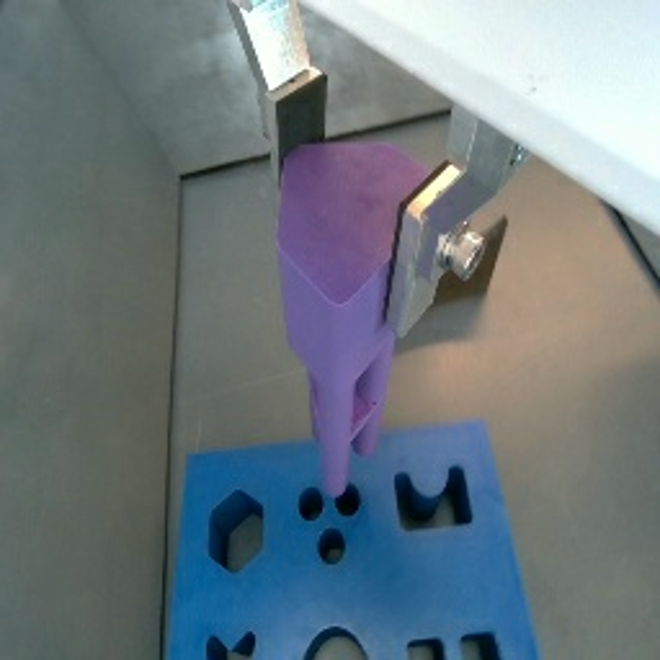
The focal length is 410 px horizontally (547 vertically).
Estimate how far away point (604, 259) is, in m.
0.423
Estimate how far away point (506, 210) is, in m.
0.465
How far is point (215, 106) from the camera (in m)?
0.516
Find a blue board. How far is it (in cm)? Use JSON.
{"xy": [418, 550], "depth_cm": 27.0}
